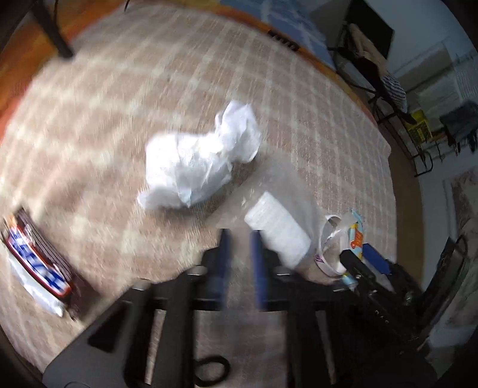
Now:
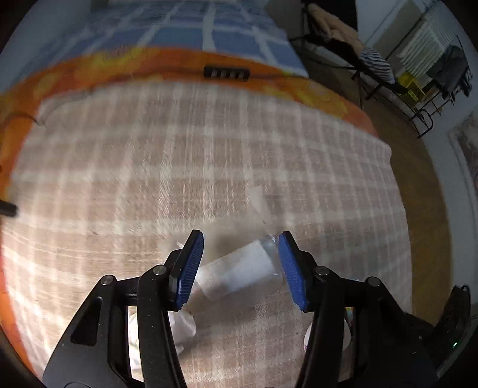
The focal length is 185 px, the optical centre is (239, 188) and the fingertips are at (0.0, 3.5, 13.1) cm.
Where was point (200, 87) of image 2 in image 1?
[267, 39]
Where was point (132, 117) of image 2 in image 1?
[217, 32]
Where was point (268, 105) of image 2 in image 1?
[309, 70]
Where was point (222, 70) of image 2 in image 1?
[281, 38]
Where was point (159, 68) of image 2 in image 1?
[236, 17]
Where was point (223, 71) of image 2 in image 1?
[281, 38]
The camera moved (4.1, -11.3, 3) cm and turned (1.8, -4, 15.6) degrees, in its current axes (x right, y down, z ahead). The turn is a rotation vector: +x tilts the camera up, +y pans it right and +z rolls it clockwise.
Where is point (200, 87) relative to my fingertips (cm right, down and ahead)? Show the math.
Match in image 1: (267, 39)
Lens distortion: too large to triangulate
Depth ≈ 19.0 cm
Right of the camera ≈ -4.7 cm
Down from the camera ≈ -11.9 cm
Offset = (right, down, depth) − fingertips = (-4.7, -11.9, 19.0) − (0.0, 3.5, 13.1) = (-4.7, -15.4, 5.9) cm
Would closing now pinch that exact spot? no
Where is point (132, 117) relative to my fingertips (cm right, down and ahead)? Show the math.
Match in image 1: (217, 32)
Lens distortion: too large to triangulate
Depth ≈ 15.7 cm
Right of the camera ≈ -11.1 cm
Down from the camera ≈ -7.4 cm
Offset = (right, down, depth) − fingertips = (-11.1, -7.4, 15.7) − (0.0, 3.5, 13.1) = (-11.1, -10.9, 2.6) cm
Would closing now pinch that exact spot? no
